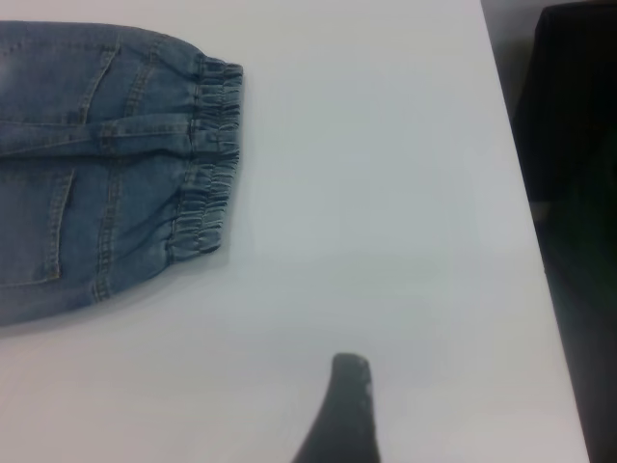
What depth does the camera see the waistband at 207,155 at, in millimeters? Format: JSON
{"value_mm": 513}
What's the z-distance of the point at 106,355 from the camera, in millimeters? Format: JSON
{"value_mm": 424}
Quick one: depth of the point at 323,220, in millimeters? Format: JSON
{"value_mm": 482}
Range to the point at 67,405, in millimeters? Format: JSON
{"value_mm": 404}
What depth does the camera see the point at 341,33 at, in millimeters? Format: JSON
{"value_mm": 606}
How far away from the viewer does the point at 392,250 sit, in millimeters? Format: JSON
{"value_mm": 466}
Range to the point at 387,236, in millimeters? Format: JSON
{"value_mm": 473}
